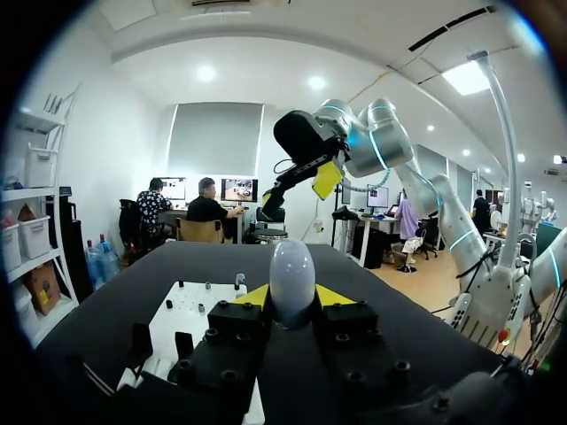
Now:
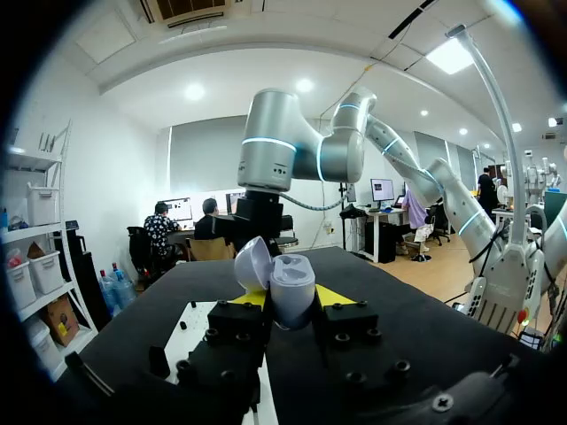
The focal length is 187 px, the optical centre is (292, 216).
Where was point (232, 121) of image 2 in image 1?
[239, 107]
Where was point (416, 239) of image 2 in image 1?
[404, 250]
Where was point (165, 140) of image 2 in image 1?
[169, 117]
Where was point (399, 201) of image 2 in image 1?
[392, 210]
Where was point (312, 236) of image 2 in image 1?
[301, 232]
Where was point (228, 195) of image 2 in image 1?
[223, 180]
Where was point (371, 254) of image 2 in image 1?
[358, 258]
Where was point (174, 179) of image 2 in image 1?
[173, 157]
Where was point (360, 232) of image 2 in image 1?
[349, 235]
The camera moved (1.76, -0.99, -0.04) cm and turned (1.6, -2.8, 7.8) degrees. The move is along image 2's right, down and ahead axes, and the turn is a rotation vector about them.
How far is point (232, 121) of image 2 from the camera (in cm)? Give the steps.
Same point in image 1: (239, 107)
Lens distortion: too large to triangulate
Depth by eye: about 276.9 cm
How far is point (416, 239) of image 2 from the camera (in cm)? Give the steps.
Same point in image 1: (404, 250)
Lens distortion: too large to triangulate
Depth by eye: about 209.0 cm
